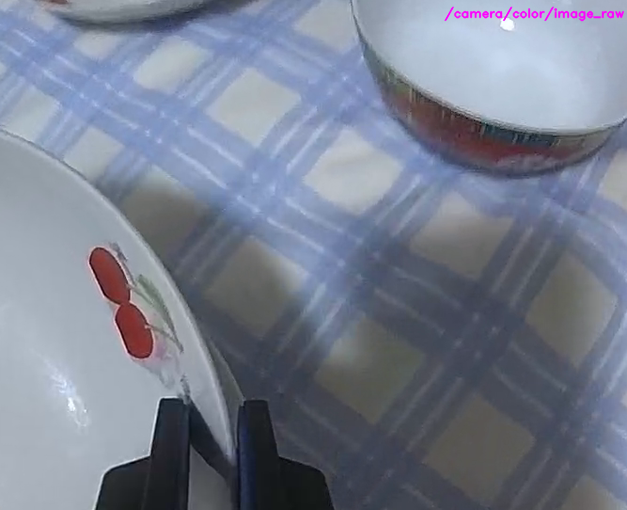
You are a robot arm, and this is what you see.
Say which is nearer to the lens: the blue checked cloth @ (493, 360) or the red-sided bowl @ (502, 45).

The blue checked cloth

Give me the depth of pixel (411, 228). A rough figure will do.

Approx. 209 mm

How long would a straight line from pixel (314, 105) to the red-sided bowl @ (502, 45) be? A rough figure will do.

Approx. 89 mm

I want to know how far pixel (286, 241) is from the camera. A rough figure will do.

Approx. 212 mm

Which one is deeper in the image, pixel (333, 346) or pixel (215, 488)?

Pixel (333, 346)

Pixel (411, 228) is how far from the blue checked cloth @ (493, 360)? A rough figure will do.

Approx. 56 mm

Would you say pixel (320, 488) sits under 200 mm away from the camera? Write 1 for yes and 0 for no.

1

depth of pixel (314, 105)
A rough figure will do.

Approx. 230 mm

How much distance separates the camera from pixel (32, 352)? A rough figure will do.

Approx. 140 mm

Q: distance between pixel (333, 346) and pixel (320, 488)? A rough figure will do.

Approx. 105 mm

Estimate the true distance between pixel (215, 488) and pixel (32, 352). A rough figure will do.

Approx. 67 mm

